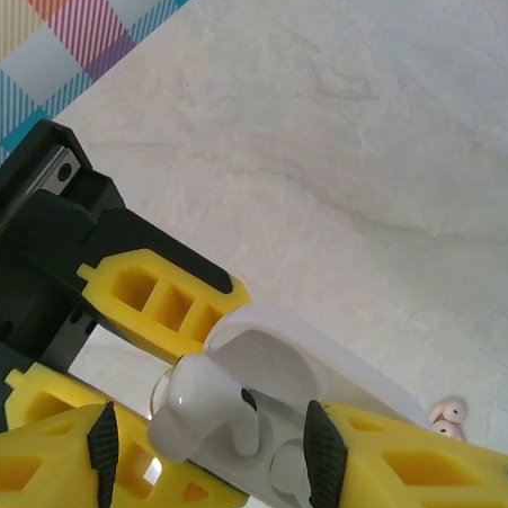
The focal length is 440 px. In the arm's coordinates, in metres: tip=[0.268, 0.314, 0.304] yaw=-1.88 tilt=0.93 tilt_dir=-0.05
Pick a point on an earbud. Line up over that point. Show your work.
Earbud: pixel (197, 399)
Going straight down, the gripper lands at: (210, 426)
Error right in the picture: about -0.002 m
Error up in the picture: about 0.005 m
Picture right, in the arm's axes = (cos(yaw), sin(yaw)) = (cos(-1.88), sin(-1.88)) = (-0.304, -0.953)
Picture up, in the arm's axes = (-sin(yaw), cos(yaw)) = (0.953, -0.304)
Move = error right * picture right + error up * picture up = -0.002 * (-0.304, -0.953) + 0.005 * (0.953, -0.304) = (0.005, 0.000) m
New position = tip + move = (0.268, 0.314) + (0.005, 0.000) = (0.273, 0.314) m
Distance to move = sqrt(0.005^2 + 0.000^2) = 0.005 m
Lined up to begin with (within 0.02 m)? 0.005 < 0.02, so yes
